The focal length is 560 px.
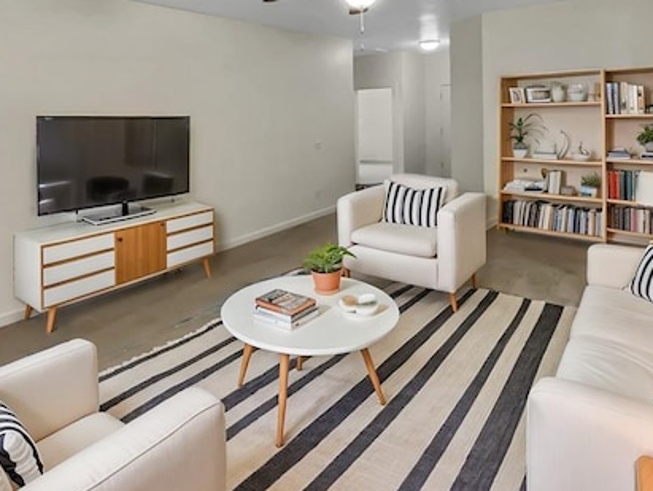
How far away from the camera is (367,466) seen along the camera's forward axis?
2.24m

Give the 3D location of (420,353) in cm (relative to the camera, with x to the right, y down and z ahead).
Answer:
(53, 63, 330)

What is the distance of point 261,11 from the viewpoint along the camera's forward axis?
534cm

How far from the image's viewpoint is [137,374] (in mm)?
2950

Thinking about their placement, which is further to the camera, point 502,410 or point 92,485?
point 502,410

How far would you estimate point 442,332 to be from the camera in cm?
361

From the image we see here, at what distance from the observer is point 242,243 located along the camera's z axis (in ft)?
19.7

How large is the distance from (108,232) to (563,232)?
444 centimetres

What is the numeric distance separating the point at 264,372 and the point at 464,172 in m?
4.56

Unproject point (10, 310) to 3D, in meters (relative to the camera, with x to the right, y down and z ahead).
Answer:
(-2.26, 0.46, 3.76)

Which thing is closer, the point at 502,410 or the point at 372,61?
the point at 502,410

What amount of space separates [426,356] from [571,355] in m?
1.02

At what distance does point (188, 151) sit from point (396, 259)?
2.15 m

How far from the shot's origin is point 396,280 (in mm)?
4276

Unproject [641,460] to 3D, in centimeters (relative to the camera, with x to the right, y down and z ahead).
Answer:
(75, 52, 143)

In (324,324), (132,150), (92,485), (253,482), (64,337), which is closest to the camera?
(92,485)

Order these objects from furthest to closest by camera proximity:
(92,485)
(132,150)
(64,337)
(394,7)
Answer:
(394,7) → (132,150) → (64,337) → (92,485)

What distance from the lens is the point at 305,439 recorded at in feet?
7.91

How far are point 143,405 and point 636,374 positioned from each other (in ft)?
6.85

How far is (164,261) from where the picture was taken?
446cm

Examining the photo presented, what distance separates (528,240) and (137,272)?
400 cm

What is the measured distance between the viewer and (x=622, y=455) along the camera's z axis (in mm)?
1469

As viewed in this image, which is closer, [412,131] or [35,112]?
[35,112]
